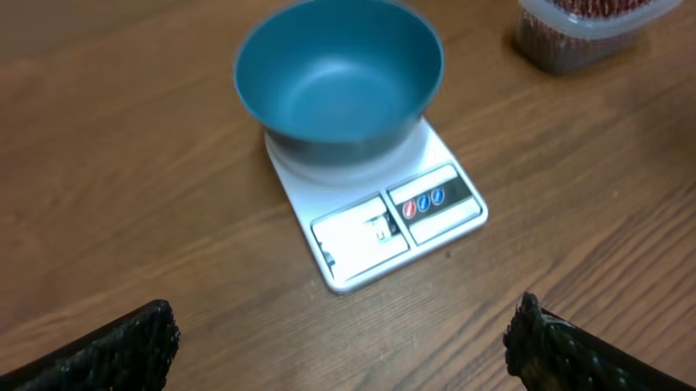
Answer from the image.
how far in front of the tool tip is the bright blue bowl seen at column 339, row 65, along the approach
Use cm. Answer: 30.9 cm
Is the gripper's aim off the scale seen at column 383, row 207 by no more than 4 cm? Yes or no? Answer: no
So if I just push forward from here, do I pass within 5 cm of the bright blue bowl? Yes or no? Answer: yes
